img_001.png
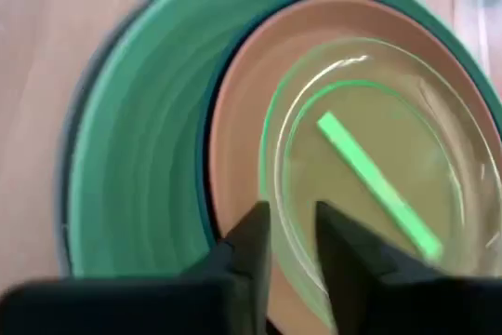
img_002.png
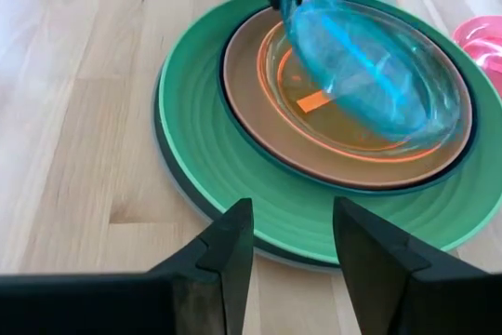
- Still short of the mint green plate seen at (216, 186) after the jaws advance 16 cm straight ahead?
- no
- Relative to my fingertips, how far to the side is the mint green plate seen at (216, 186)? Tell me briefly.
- 3.9 cm left, approximately.
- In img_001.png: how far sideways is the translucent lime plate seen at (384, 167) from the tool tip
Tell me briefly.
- Something like 6.2 cm right.
